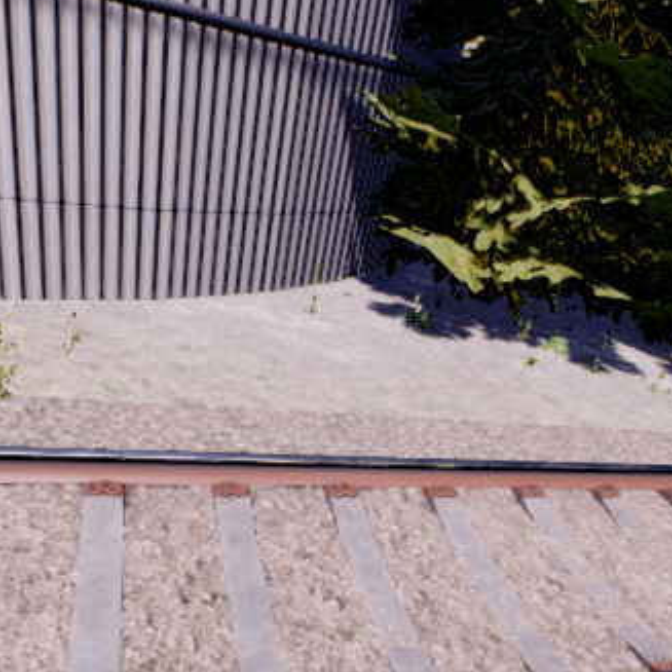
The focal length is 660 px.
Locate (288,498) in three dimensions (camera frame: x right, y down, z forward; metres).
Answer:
(-0.32, 1.14, 4.45)

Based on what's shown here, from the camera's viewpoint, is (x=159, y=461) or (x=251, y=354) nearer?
(x=159, y=461)

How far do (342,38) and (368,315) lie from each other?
124 inches

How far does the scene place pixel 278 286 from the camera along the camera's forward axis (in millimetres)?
8982

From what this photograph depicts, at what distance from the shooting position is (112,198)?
284 inches

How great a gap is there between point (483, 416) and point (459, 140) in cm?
444

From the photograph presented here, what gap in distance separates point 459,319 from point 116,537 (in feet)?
21.6

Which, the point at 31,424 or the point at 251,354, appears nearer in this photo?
the point at 31,424

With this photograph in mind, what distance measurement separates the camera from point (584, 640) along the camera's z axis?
3608 millimetres

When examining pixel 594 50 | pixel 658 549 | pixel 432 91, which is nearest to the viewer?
pixel 658 549

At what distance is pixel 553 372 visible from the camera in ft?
27.0

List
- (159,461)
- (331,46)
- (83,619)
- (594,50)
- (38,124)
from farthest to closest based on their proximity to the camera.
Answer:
(331,46) > (594,50) > (38,124) > (159,461) > (83,619)

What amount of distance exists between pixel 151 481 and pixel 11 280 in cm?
370

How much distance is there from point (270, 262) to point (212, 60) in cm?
230

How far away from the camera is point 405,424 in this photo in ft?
19.8

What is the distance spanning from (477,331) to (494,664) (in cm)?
619

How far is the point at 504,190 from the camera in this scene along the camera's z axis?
8.64 metres

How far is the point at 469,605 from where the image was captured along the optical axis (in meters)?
3.73

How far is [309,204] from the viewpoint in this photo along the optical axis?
888 centimetres

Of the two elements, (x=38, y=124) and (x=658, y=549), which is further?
(x=38, y=124)

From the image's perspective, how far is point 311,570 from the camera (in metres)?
3.81

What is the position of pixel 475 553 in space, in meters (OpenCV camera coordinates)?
(0.95, 1.49, 4.22)

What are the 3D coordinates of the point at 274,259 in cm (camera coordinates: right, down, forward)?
(-74, -87, 874)
